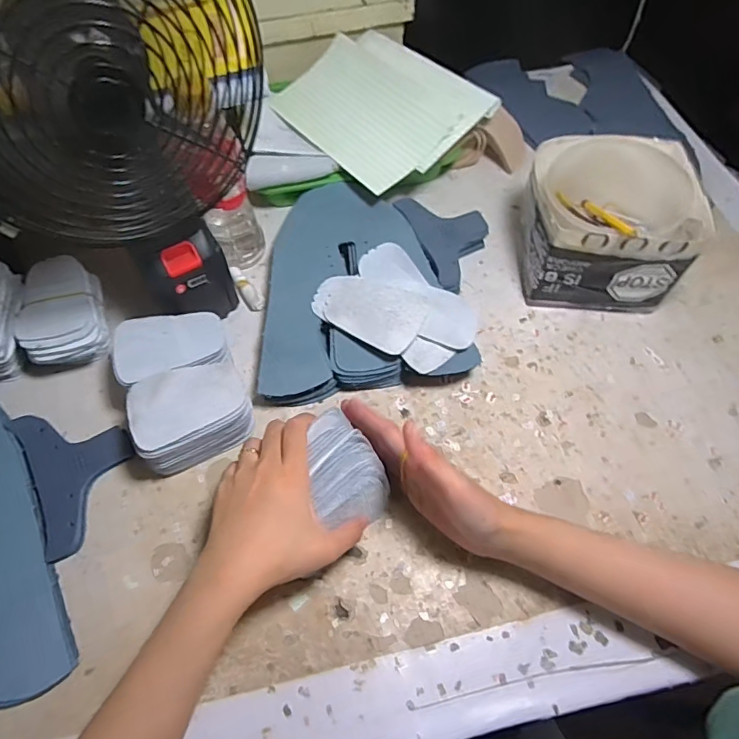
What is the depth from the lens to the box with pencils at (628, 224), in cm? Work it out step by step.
Opposite edges: (518, 223), (713, 223)
Real size across the line of sight ≈ 19.0 cm
Apparent size = 713 - 518 = 195 px
Focal length ≈ 490 px
Distance = focal length * real size / apparent size = 490 * 19.0 / 195 = 47.7 cm
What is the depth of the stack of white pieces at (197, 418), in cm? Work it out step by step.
Opposite edges: (131, 440), (248, 393)
Real size across the line of sight ≈ 10.8 cm
Apparent size = sqrt((248 - 131)^2 + (440 - 393)^2) = 126 px
Distance = focal length * real size / apparent size = 490 * 10.8 / 126 = 42.0 cm
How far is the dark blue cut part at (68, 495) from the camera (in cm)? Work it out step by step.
Opposite edges: (49, 424), (49, 564)
Real size across the line of sight ≈ 12.3 cm
Apparent size = 564 - 424 = 140 px
Distance = focal length * real size / apparent size = 490 * 12.3 / 140 = 43.0 cm
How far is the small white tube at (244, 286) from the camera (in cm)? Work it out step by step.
Opposite edges: (231, 266), (260, 311)
Real size across the line of sight ≈ 5.7 cm
Apparent size = sqrt((260 - 231)^2 + (311 - 266)^2) = 54 px
Distance = focal length * real size / apparent size = 490 * 5.7 / 54 = 51.7 cm
